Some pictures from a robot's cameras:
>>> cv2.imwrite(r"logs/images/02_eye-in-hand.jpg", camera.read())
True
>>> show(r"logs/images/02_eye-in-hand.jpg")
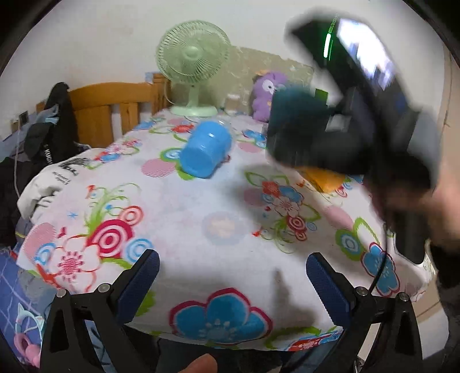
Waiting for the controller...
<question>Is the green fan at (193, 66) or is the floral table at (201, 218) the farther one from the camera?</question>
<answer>the green fan</answer>
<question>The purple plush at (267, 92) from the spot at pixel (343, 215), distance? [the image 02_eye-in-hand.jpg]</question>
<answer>approximately 19.6 in</answer>
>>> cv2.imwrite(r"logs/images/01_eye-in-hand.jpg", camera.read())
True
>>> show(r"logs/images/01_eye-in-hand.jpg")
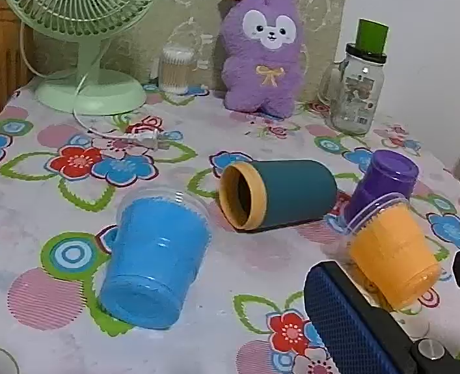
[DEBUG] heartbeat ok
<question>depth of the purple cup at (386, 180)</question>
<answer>approximately 14.4 in</answer>
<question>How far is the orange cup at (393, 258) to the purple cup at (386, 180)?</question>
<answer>approximately 3.6 in</answer>
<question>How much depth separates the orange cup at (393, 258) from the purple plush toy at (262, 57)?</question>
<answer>approximately 11.8 in</answer>
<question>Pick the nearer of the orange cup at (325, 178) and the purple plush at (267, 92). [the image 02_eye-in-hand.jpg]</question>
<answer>the orange cup</answer>
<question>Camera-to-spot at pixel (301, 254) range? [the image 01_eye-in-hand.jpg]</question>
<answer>approximately 14.2 in</answer>
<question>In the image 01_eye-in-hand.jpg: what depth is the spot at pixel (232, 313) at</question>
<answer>approximately 11.2 in</answer>
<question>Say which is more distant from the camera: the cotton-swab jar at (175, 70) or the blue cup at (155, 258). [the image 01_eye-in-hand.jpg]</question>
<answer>the cotton-swab jar</answer>
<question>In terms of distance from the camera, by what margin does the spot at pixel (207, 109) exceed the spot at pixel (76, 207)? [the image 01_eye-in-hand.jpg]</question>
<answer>approximately 10.7 in</answer>
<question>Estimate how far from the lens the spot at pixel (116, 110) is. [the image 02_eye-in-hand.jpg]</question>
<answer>approximately 23.6 in</answer>
